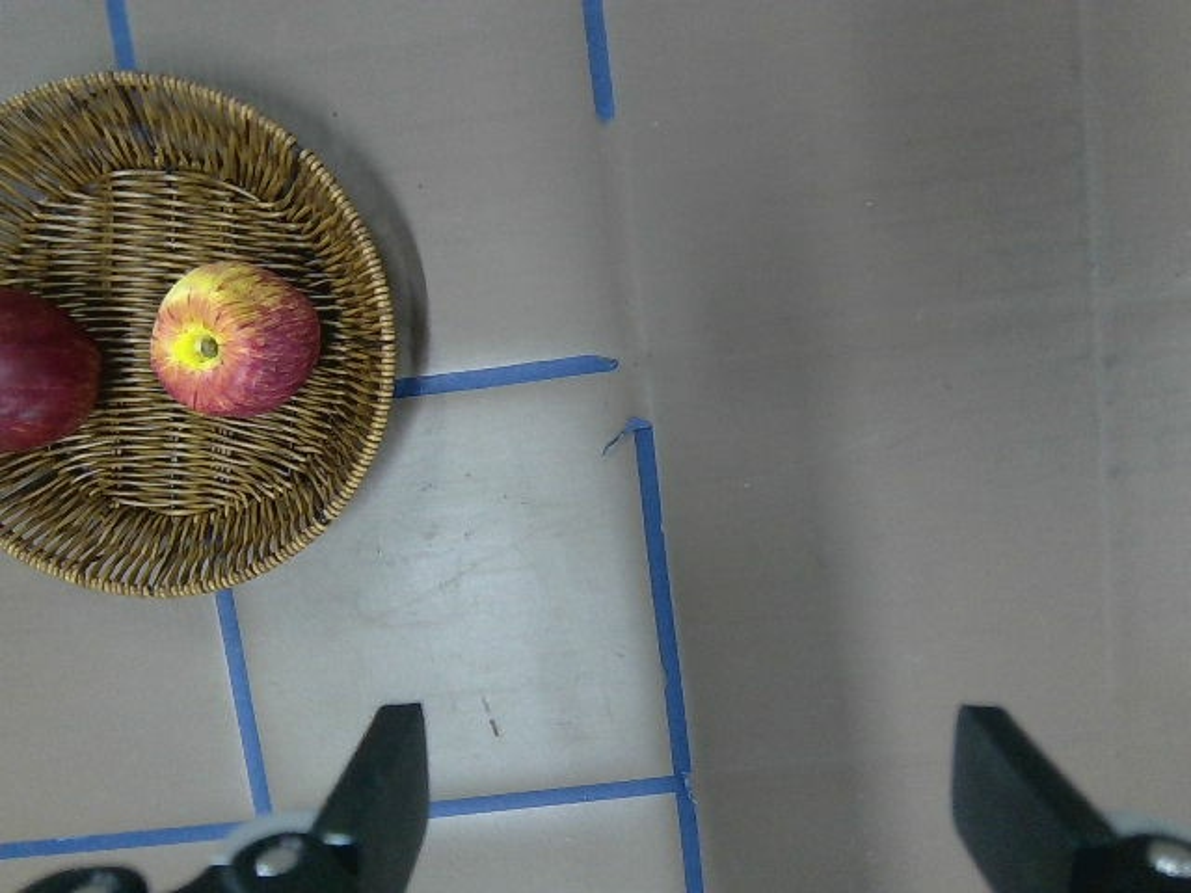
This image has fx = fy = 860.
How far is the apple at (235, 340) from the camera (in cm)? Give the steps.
Actual size ≈ 7.1 cm
Edges: (235, 263), (235, 415)
Size in pixels = 415 - 263 = 152 px
Depth = focal length × actual size / size in pixels = 860 × 7.1 / 152 = 40.2 cm
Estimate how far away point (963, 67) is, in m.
0.42
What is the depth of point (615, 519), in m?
0.45
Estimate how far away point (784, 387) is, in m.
0.44
